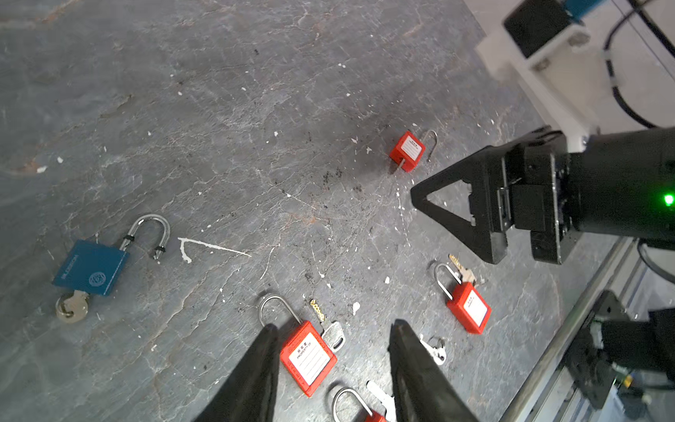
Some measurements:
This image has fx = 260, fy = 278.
**Question:** Is the spot at pixel x=37, y=400 less than 11 centimeters from the camera? (Y/N)
**Answer:** N

**Question:** At what distance from the camera does the spot at pixel x=110, y=396 appear? Use a full sentence.
**Answer:** From the viewpoint of this photo, the spot at pixel x=110, y=396 is 20.8 centimeters away.

**Question:** I'd like the distance from the camera to the spot at pixel x=618, y=209. Use a full sentence.
**Answer:** The spot at pixel x=618, y=209 lies at roughly 14.3 centimeters from the camera.

**Question:** From the camera's point of view, is the spot at pixel x=311, y=330 more than 50 centimeters away? (Y/N)
**Answer:** N

**Question:** Tell me which of the spot at pixel x=106, y=20 and the spot at pixel x=383, y=2 is more distant from the lens. Use a full sentence.
**Answer:** For the spot at pixel x=106, y=20 versus the spot at pixel x=383, y=2, the deeper object is the spot at pixel x=383, y=2.

**Question:** is the camera less than 10 centimeters away from the spot at pixel x=192, y=261
(Y/N)
**Answer:** N

**Question:** How far would I have to move to get from the spot at pixel x=37, y=400 to the spot at pixel x=311, y=330 in a straight line? Use a full sentence.
**Answer:** The spot at pixel x=37, y=400 and the spot at pixel x=311, y=330 are 19.9 centimeters apart.

